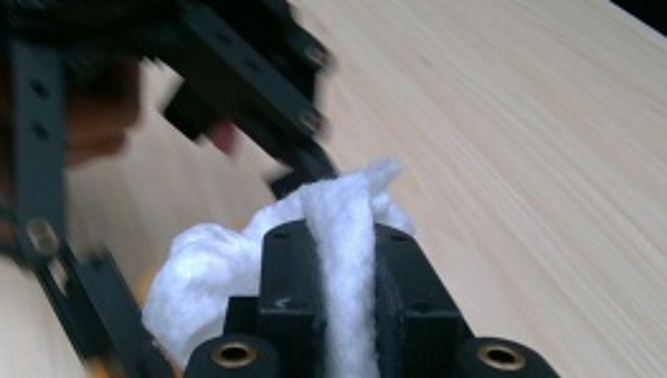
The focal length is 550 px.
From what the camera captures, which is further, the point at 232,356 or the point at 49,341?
the point at 49,341

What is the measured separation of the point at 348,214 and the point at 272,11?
0.093 meters

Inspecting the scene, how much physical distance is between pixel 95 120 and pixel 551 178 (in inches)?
10.88

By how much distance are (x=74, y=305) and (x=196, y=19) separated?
81mm

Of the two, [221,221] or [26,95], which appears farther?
[221,221]

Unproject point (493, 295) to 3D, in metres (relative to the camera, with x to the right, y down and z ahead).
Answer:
(0.077, 0.053, 0.276)

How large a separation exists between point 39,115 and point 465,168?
26.7cm

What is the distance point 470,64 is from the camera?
1.424ft

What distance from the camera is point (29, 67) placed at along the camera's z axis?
0.120 meters

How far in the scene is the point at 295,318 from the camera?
0.071 m

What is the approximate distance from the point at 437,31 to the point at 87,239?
0.327 meters

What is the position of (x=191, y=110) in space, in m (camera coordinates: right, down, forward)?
(-0.047, -0.026, 0.180)

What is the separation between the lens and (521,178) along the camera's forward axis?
347mm

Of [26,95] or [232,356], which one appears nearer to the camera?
[232,356]

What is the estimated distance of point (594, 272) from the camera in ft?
0.989

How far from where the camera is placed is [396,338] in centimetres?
7.4

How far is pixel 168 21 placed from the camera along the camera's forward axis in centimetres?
14.7

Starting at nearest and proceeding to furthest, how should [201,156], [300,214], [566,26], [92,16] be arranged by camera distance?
[300,214] < [92,16] < [201,156] < [566,26]

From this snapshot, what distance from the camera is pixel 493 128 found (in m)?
0.379

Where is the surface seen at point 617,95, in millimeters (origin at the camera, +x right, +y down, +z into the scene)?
(212, -70, 443)

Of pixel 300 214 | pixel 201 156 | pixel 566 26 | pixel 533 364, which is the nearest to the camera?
pixel 533 364

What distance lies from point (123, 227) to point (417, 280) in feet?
0.696

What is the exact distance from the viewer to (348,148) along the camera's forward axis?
335 millimetres
